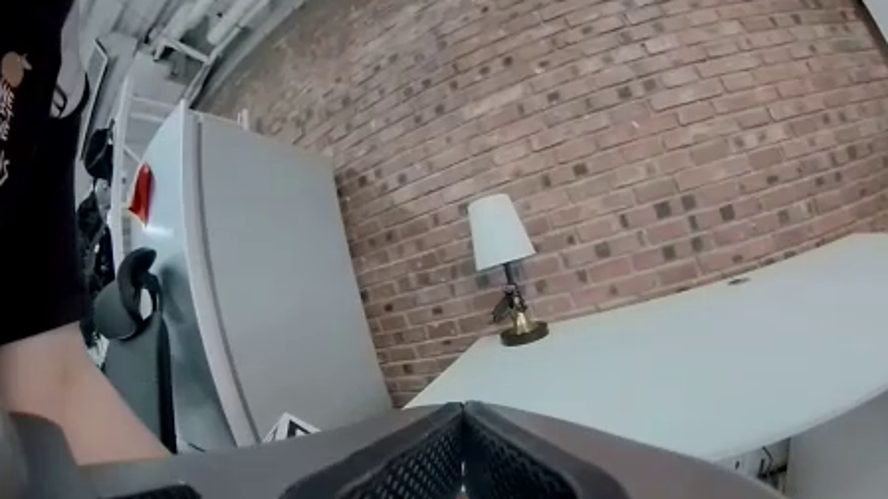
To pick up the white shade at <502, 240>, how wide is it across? 13.4 cm
